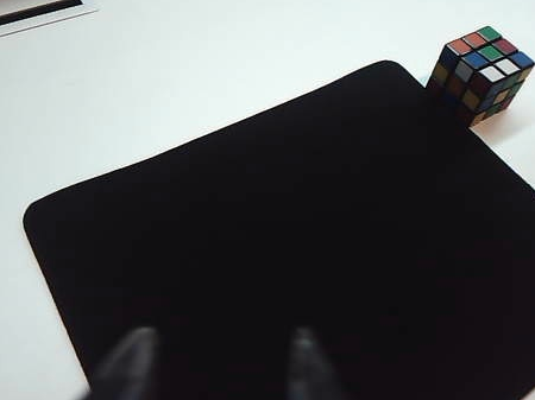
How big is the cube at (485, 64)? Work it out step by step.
Real span ≈ 7.8 cm
Endpoints: (449, 109), (506, 39)
Span in pixels = √((506 - 449)² + (109 - 39)²) = 90 px
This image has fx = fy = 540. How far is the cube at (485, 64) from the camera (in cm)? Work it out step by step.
Distance from the camera = focal length · real span / span in pixels = 540 · 7.8 / 90 = 46.8 cm
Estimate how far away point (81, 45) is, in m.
0.505
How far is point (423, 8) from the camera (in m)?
0.598
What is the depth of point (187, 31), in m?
0.534
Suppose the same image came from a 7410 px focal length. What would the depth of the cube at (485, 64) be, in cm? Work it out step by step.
Distance from the camera = focal length · real span / span in pixels = 7410 · 7.8 / 90 = 642.2 cm
